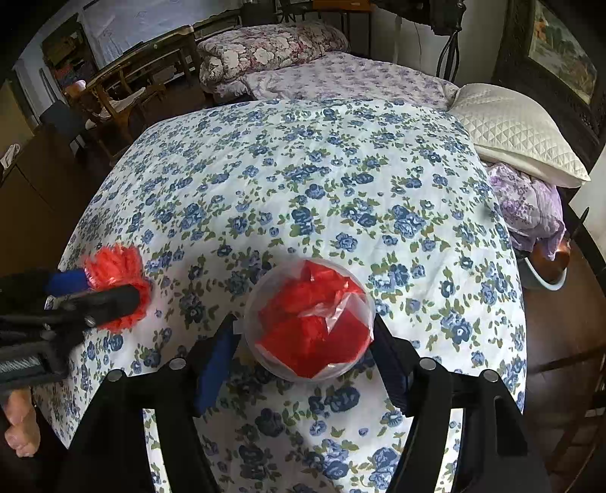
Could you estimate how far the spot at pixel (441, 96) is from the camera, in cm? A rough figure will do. 63 centimeters, roughly.
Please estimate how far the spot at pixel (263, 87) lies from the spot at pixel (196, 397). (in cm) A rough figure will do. Close to 96 centimeters.
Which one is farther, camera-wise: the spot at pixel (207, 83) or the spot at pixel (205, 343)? The spot at pixel (207, 83) is farther.
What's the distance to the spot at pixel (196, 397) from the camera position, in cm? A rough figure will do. The depth is 6 centimeters.
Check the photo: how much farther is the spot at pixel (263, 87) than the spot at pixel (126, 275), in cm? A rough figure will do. The gap is 59 centimeters.
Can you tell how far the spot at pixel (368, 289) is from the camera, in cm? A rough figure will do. It's about 13 centimeters away.
